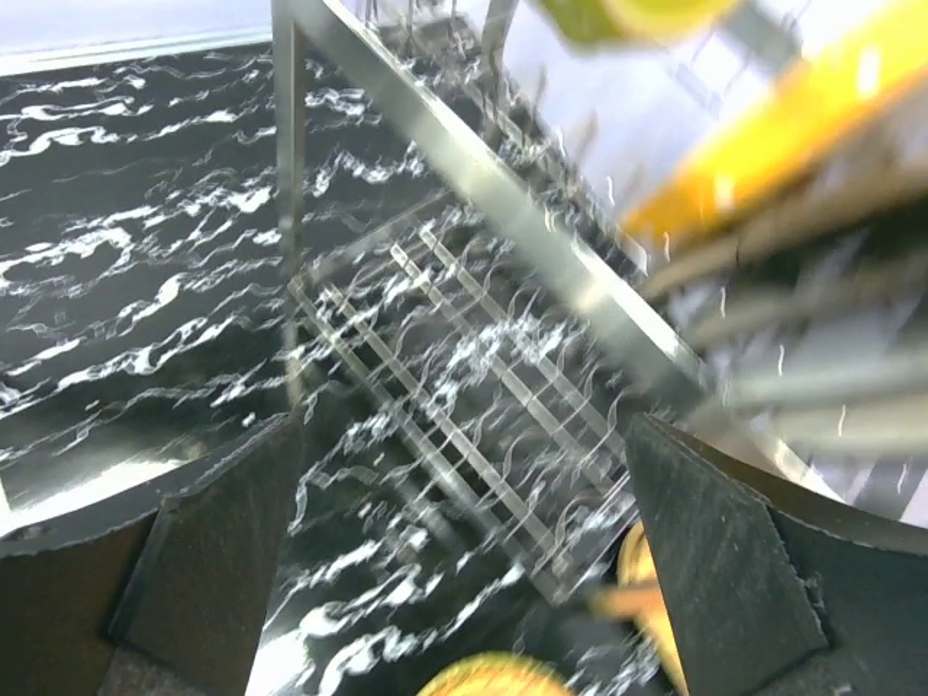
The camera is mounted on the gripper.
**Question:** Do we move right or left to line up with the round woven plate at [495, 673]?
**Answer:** Right.

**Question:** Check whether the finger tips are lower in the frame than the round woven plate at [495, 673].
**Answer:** No.

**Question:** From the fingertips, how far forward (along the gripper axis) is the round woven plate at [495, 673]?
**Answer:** 0.7 inches.

